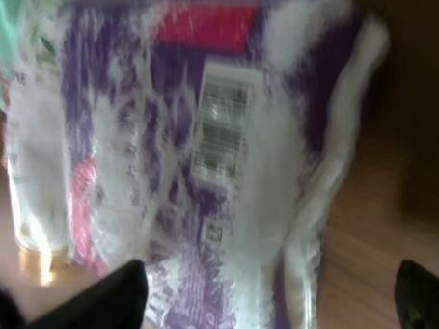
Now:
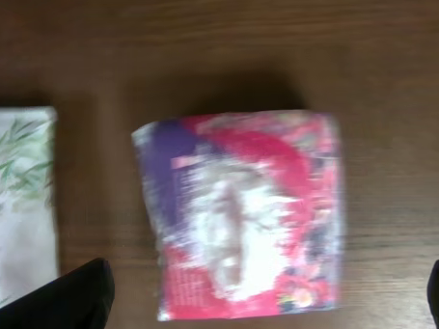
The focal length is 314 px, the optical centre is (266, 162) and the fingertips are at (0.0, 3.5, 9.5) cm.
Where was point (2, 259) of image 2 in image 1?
[23, 136]
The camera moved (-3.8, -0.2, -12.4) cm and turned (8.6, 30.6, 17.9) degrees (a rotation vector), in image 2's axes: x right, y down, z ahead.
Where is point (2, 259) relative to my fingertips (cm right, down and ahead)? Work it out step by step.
In image 1: (23, 136)
Lens distortion: small
Without the rotation = (23, 136) rotated by (-8.6, -30.6, -17.9) degrees = (-521, 397)
Disparity in x = -521 - 2 = -523 px
Pixels from centre = -521 - 266 = -787 px
Depth = (focal length * move right - pixels from centre * move ahead) / disparity = (314 * (-3.8) - (-787) * (-12.4)) / (-523) = (-1193.2 - 9758.8) / (-523) = -10952 / (-523) = 20.9 cm
Right of the camera ≈ -17.8 cm
Down from the camera ≈ 6.5 cm
From the fingertips = (right, down, depth) - fingertips = (-17.8, 6.5, 20.9) - (0.0, 3.5, 9.5) = (-17.8, 3.0, 11.4) cm
Between the fingers? no
